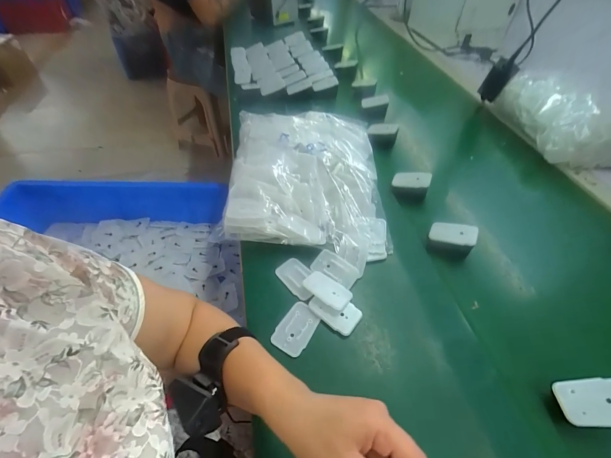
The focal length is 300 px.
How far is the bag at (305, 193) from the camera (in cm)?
53.7
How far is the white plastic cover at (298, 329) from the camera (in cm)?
39.9
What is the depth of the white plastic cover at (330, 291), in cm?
42.8
